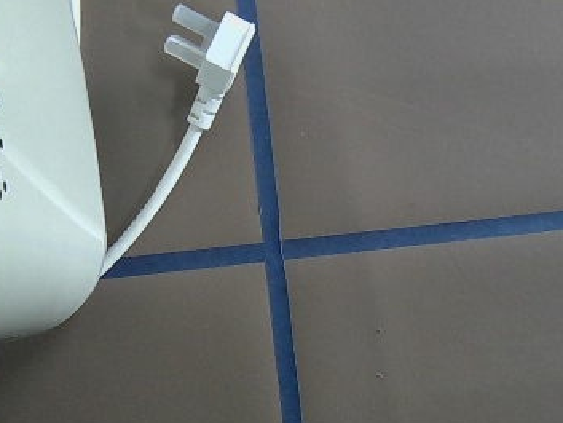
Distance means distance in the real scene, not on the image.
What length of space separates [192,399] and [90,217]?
0.11m

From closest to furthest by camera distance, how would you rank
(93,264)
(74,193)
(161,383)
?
(74,193) < (93,264) < (161,383)

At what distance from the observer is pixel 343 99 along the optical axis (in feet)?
1.25

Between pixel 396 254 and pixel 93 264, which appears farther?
pixel 396 254

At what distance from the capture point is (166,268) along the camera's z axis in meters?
0.38

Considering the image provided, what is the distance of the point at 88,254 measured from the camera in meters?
0.33

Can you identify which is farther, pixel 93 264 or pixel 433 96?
pixel 433 96

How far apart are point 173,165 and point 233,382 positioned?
0.369ft

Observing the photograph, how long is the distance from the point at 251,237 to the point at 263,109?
65mm

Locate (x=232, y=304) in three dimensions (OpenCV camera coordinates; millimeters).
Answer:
(-25, 47, 375)

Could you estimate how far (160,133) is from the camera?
0.38 meters

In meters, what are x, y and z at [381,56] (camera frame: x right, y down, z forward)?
(0.051, -0.078, 0.384)

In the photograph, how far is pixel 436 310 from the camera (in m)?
0.37

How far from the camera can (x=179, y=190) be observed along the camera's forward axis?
0.38m

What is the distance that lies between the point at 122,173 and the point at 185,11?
84mm

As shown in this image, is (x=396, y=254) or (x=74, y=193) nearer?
(x=74, y=193)

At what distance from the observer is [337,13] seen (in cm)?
38.6

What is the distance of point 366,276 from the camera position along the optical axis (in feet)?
1.23

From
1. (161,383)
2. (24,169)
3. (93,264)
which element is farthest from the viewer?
(161,383)

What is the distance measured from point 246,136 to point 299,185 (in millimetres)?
36

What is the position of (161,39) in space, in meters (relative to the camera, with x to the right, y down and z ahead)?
(-0.059, -0.085, 0.386)

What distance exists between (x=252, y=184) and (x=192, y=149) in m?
0.03

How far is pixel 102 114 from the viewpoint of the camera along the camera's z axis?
15.11 inches
